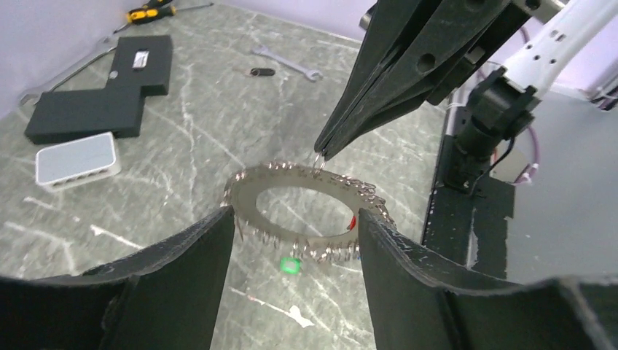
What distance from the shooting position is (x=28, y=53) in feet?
1.769

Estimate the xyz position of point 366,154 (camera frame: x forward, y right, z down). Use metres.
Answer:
(0.535, 0.098, -0.039)

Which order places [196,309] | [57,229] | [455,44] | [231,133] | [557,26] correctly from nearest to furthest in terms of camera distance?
[196,309] < [455,44] < [557,26] < [57,229] < [231,133]

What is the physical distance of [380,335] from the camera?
9.9 centimetres

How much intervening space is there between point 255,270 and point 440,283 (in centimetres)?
37.2

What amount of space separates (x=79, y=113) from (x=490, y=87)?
0.633 metres

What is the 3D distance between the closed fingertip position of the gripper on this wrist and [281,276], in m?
0.283

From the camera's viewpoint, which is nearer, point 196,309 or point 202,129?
point 196,309

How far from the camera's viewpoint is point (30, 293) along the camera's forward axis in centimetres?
4.2

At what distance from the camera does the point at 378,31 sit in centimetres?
15.6

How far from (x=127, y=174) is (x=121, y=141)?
72 millimetres

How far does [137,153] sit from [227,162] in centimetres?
14.5

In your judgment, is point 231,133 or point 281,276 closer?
point 281,276

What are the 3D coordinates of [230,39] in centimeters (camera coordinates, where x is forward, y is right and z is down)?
(69.5, -17.2, -30.6)

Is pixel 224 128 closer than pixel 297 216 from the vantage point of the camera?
No

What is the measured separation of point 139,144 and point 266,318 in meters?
0.345

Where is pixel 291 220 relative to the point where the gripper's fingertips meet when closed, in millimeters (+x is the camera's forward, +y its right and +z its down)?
(306, -18, 45)

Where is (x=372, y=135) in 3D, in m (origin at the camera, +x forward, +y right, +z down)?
(0.561, 0.114, -0.074)

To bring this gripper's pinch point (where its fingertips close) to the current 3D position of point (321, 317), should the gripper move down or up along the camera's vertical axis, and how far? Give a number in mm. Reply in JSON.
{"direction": "down", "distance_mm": 154}

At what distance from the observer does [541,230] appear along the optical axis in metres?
0.471

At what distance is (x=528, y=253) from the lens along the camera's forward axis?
1.471ft

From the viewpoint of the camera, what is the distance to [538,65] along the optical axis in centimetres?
40.0

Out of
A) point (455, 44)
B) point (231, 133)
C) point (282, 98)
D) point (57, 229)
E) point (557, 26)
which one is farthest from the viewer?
point (282, 98)

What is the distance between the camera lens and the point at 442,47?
14.5cm

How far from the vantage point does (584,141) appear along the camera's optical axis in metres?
0.589

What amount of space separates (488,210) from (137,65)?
66.2cm

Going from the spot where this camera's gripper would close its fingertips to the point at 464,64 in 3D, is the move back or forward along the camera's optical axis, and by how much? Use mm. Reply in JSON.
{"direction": "forward", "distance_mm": 24}
